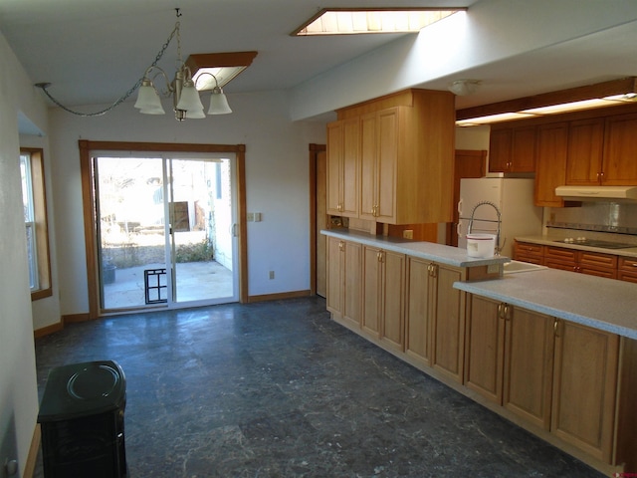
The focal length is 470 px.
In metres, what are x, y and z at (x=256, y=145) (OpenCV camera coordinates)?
(-0.80, -1.20, 6.05)

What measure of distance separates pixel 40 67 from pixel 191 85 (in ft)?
4.75

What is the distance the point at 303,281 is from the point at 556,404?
4.17 m

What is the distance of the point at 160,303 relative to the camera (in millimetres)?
5887

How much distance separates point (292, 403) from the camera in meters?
3.35

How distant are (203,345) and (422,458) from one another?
8.43 feet

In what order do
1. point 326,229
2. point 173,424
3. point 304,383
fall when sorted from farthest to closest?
1. point 326,229
2. point 304,383
3. point 173,424

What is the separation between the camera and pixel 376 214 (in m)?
4.39

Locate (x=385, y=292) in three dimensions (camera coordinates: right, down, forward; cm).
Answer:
(61, 48, 424)

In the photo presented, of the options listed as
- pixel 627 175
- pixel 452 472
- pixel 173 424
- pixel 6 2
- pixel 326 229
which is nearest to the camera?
pixel 6 2

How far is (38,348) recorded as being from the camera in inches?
179

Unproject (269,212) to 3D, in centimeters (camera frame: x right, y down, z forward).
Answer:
(-65, -35, 621)

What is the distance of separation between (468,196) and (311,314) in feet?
8.26

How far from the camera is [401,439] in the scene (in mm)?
2871

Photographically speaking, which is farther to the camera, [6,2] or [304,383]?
[304,383]

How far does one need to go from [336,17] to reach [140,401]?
3.14m

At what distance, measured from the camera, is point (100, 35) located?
276 centimetres

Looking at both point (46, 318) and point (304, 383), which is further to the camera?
point (46, 318)

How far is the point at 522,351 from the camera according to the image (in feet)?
9.37

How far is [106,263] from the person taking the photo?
18.5ft

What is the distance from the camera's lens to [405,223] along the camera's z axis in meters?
4.12

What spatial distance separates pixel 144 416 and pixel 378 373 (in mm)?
1805

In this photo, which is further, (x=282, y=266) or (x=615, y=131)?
(x=282, y=266)
